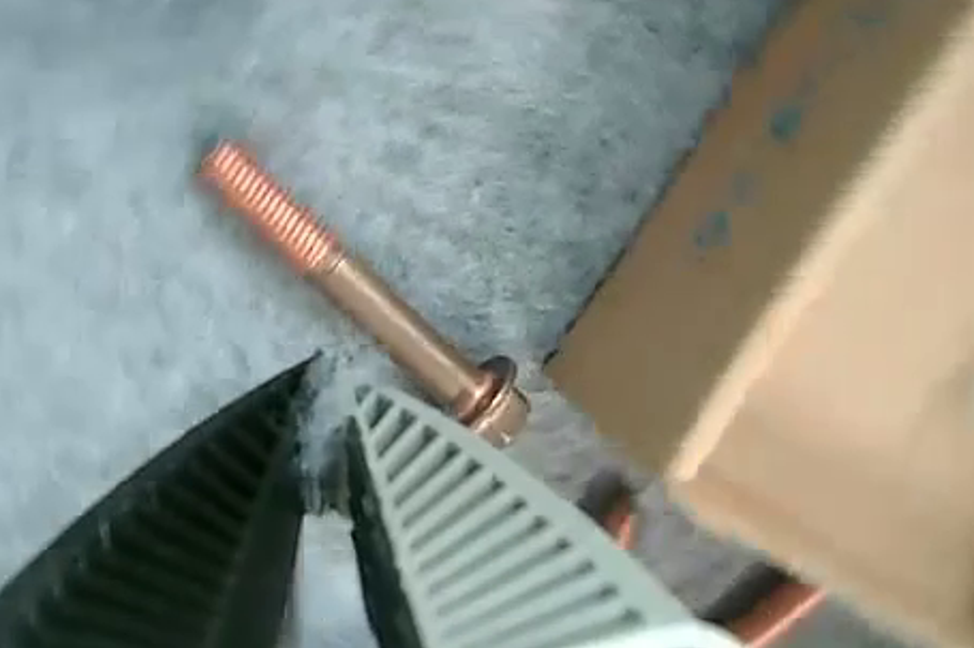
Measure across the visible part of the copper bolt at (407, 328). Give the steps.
Actual size: about 7.6 cm
Edges: (201, 165), (523, 421)
Apparent size = sqrt((523 - 201)^2 + (421 - 165)^2) = 411 px
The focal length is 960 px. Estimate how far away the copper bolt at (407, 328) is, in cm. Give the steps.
Depth = focal length * actual size / apparent size = 960 * 7.6 / 411 = 17.8 cm
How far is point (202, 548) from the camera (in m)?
0.10
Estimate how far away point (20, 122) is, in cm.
16.8
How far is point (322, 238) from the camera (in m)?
0.17
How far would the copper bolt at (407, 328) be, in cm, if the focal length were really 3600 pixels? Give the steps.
Depth = focal length * actual size / apparent size = 3600 * 7.6 / 411 = 66.6 cm
